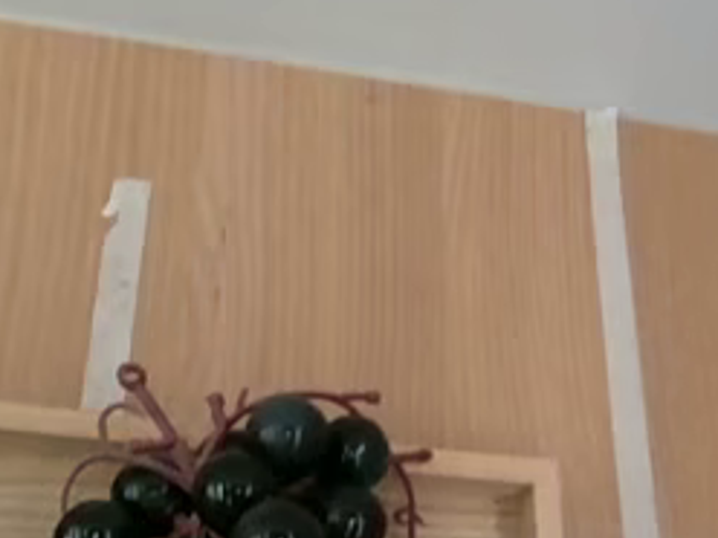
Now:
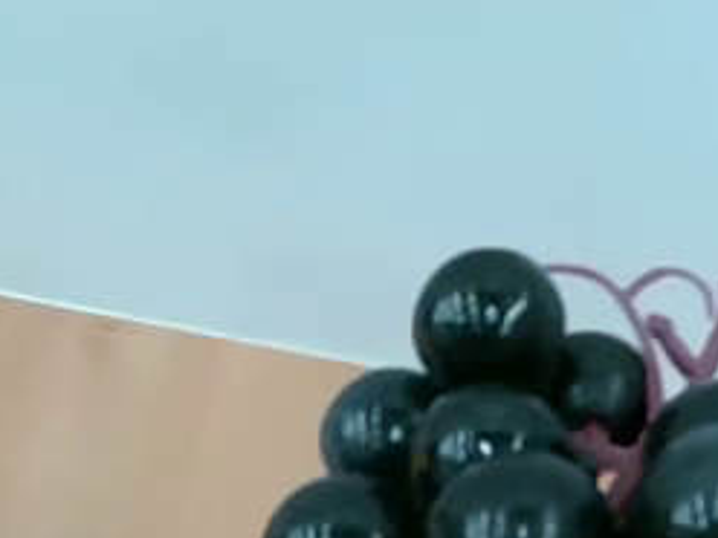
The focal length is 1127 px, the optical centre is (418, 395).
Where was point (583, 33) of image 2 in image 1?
out of view
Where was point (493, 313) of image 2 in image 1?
moved
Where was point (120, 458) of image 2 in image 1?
out of view
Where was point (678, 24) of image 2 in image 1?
out of view
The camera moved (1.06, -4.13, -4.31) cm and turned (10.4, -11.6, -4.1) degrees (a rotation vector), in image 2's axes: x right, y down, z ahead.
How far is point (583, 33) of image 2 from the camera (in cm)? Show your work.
Same point in image 1: out of view, so can't triangulate
Estimated depth: about 30.5 cm
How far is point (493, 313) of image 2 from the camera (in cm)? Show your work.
Same point in image 1: it moved, so can't triangulate
Estimated depth: about 13.7 cm
